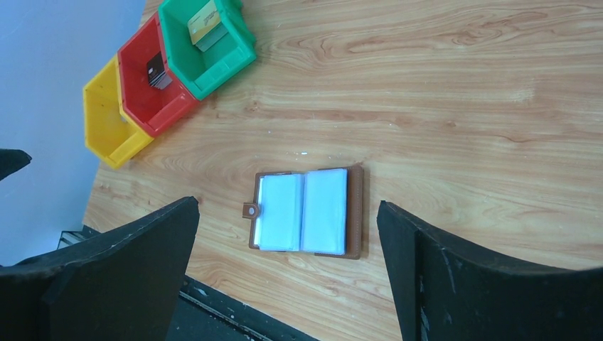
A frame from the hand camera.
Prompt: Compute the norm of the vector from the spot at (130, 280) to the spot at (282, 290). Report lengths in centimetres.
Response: ~31.4 cm.

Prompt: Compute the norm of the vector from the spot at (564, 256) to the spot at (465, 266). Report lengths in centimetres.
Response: ~26.4 cm.

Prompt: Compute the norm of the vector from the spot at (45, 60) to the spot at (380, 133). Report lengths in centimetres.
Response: ~68.8 cm.

